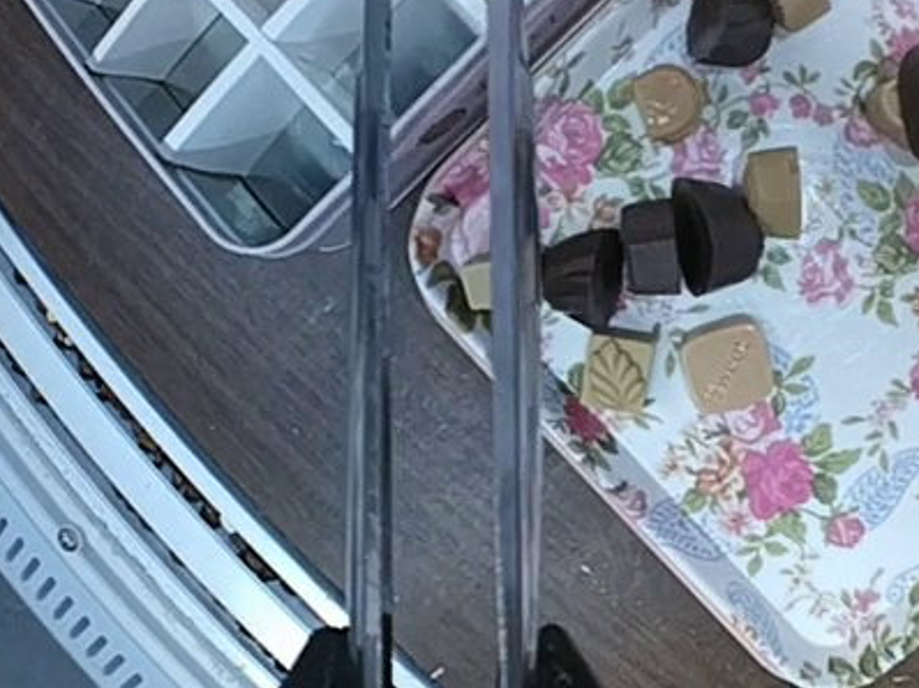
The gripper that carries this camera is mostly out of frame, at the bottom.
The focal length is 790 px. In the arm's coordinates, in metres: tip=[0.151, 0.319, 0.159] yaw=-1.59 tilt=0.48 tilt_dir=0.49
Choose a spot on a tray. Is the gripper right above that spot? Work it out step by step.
Tray: at (839, 516)
Going straight down, the gripper lands at: (439, 658)
Error right in the picture ≈ 0.091 m
Error up in the picture ≈ -0.033 m, ignoring height (the point only appears above the landing spot because of the viewpoint)
Picture right, in the arm's axes = (cos(yaw), sin(yaw)) = (cos(-1.59), sin(-1.59)) = (-0.019, -1.000)
Picture up, in the arm's axes = (-sin(yaw), cos(yaw)) = (1.000, -0.019)
Move = error right · picture right + error up · picture up = 0.091 · (-0.019, -1.000) + (-0.033) · (1.000, -0.019) = (-0.035, -0.090) m
Goal = tip + move = (0.151, 0.319) + (-0.035, -0.090) = (0.116, 0.229) m
Distance to move = √((-0.035)² + (-0.090)²) = 0.097 m
Lined up (within 0.02 m)? 0.097 ≥ 0.02, so no
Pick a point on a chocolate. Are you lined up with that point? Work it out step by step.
Chocolate: at (730, 19)
Going straight down, the gripper lands at: (439, 658)
Error right in the picture ≈ 0.052 m
Error up in the picture ≈ 0.111 m
Picture right, in the arm's axes = (cos(yaw), sin(yaw)) = (cos(-1.59), sin(-1.59)) = (-0.019, -1.000)
Picture up, in the arm's axes = (-sin(yaw), cos(yaw)) = (1.000, -0.019)
Move = error right · picture right + error up · picture up = 0.052 · (-0.019, -1.000) + 0.111 · (1.000, -0.019) = (0.110, -0.054) m
Goal = tip + move = (0.151, 0.319) + (0.110, -0.054) = (0.261, 0.265) m
Distance to move = √(0.110² + (-0.054)²) = 0.123 m
Lined up (within 0.02 m)? 0.123 ≥ 0.02, so no
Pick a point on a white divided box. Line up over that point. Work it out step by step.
White divided box: at (208, 38)
Going straight down, the gripper lands at: (439, 658)
Error right in the picture ≈ -0.113 m
Error up in the picture ≈ 0.125 m
Picture right, in the arm's axes = (cos(yaw), sin(yaw)) = (cos(-1.59), sin(-1.59)) = (-0.019, -1.000)
Picture up, in the arm's axes = (-sin(yaw), cos(yaw)) = (1.000, -0.019)
Move = error right · picture right + error up · picture up = -0.113 · (-0.019, -1.000) + 0.125 · (1.000, -0.019) = (0.127, 0.111) m
Goal = tip + move = (0.151, 0.319) + (0.127, 0.111) = (0.278, 0.430) m
Distance to move = √(0.127² + 0.111²) = 0.169 m
Lined up already (within 0.02 m)? 0.169 ≥ 0.02, so no
